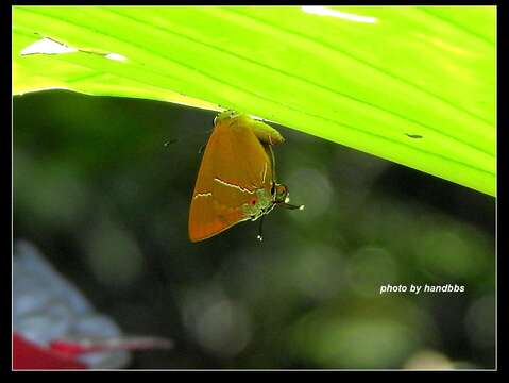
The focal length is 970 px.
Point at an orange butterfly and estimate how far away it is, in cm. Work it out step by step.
Location: (236, 177)
Opposite edges: (208, 237), (256, 120)
Size in the image = sqrt((256 - 208)^2 + (237 - 120)^2) = 126 px
Actual size ≈ 2.1 cm
Depth = focal length * actual size / size in the image = 970 * 2.1 / 126 = 16.2 cm
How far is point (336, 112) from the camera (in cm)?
10.9
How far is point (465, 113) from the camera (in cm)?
10.5
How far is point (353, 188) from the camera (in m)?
0.197
